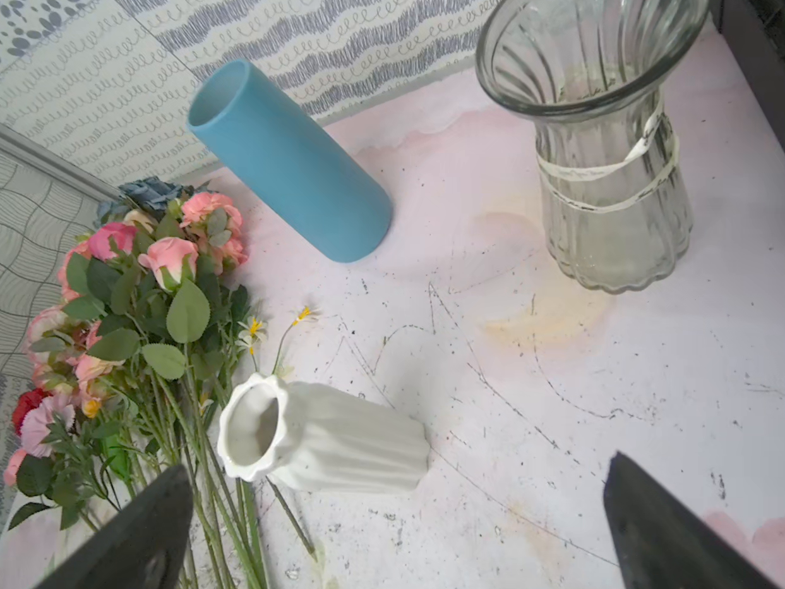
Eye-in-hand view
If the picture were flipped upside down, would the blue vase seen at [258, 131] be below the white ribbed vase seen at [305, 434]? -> yes
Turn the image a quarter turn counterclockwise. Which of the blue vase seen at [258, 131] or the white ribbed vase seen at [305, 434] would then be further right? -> the white ribbed vase
